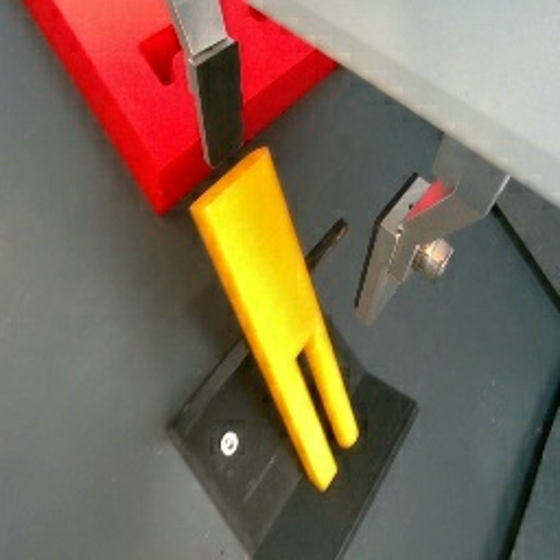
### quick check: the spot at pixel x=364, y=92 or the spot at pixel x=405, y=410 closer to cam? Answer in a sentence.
The spot at pixel x=364, y=92 and the spot at pixel x=405, y=410 differ in depth, and the closer of them is the spot at pixel x=405, y=410.

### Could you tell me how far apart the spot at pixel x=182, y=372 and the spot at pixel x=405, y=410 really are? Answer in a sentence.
Measured in 3D, the distance from the spot at pixel x=182, y=372 to the spot at pixel x=405, y=410 is 0.145m.

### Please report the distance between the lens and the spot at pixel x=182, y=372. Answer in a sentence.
The scene depth at the spot at pixel x=182, y=372 is 0.216m.

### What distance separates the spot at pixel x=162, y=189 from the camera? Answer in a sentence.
Relative to the camera, the spot at pixel x=162, y=189 sits at a depth of 0.207m.

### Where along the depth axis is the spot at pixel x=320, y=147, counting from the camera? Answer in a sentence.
Along the camera's viewing axis, the spot at pixel x=320, y=147 is 0.291m out.

